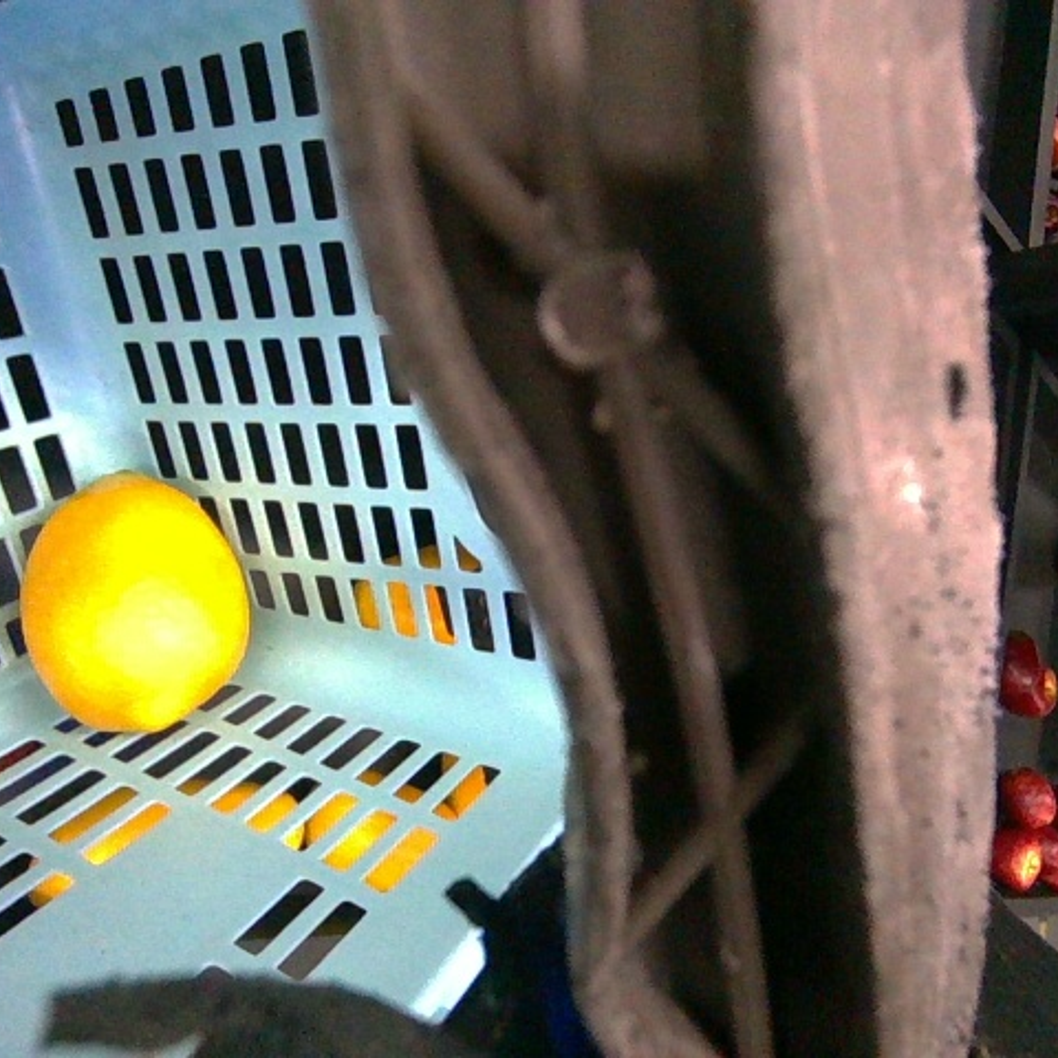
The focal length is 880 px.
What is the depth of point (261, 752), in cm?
27.6
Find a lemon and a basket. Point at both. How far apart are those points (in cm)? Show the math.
Lemon: pixel (133, 583), depth ≈ 27.4 cm
Basket: pixel (153, 307), depth ≈ 28.4 cm
Gap in the image plane ≈ 8.9 cm
Depth gap = 28.4 - 27.4 = 1.0 cm
Distance = sqrt(gap in the image plane^2 + depth gap^2) = sqrt(8.9^2 + 1.0^2) = 9.0 cm
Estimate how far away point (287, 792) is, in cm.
26.2
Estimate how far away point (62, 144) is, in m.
0.269
